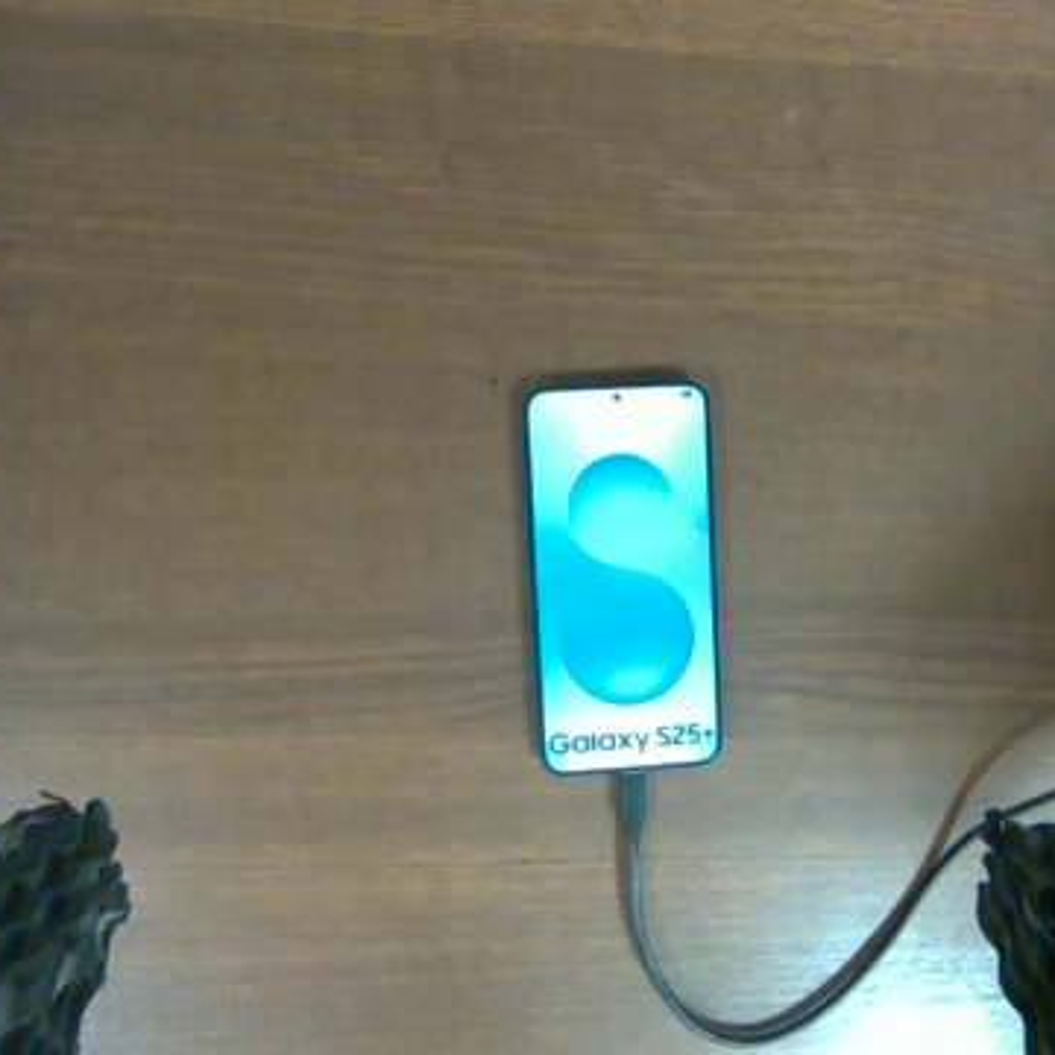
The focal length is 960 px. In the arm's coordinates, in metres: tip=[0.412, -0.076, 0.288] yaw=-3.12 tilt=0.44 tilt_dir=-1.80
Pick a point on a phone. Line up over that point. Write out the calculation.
Phone: pixel (622, 555)
Where the gripper would land: (480, 586)
Gap right in the image ≈ 0.057 m
Gap up in the image ≈ 0.014 m
Image right, in the arm's axes = (cos(yaw), sin(yaw)) = (cos(-3.12), sin(-3.12)) = (-1.000, -0.022)
Image up, in the arm's axes = (-sin(yaw), cos(yaw)) = (0.022, -1.000)
Move = gap right * image right + gap up * image up = 0.057 * (-1.000, -0.022) + 0.014 * (0.022, -1.000) = (-0.057, -0.015) m
New position = tip + move = (0.412, -0.076) + (-0.057, -0.015) = (0.355, -0.091) m
Distance to move = sqrt((-0.057)^2 + (-0.015)^2) = 0.059 m
Lined up before moving (within 0.02 m)? 0.059 >= 0.02, so no
